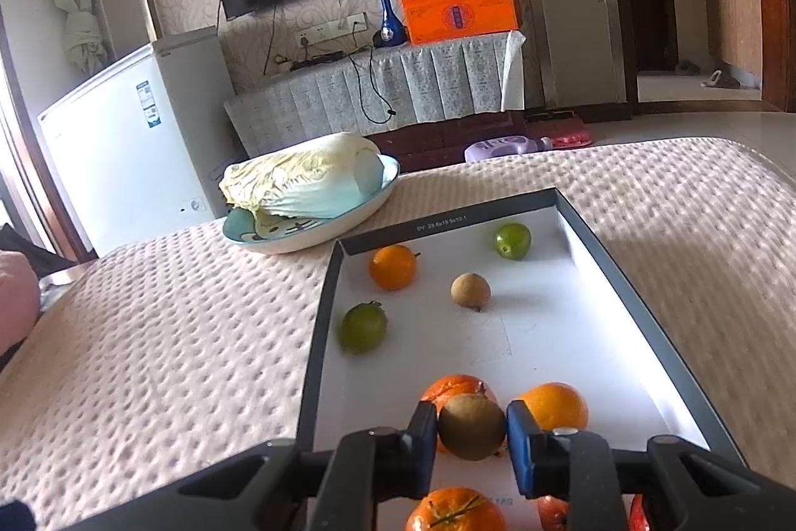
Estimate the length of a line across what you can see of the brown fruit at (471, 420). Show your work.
Physical size ≈ 1.9 cm
Endpoints: (471, 394), (471, 460)
Size in the image = 460 − 394 = 66 px
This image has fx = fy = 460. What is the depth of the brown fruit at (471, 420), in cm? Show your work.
Distance from the camera = focal length × physical size / size in the image = 460 × 1.9 / 66 = 13.2 cm
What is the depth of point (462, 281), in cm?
29.6
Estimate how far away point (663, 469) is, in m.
0.07
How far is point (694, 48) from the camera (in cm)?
271.6
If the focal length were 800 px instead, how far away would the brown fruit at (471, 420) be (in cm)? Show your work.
Distance from the camera = focal length × physical size / size in the image = 800 × 1.9 / 66 = 23.0 cm
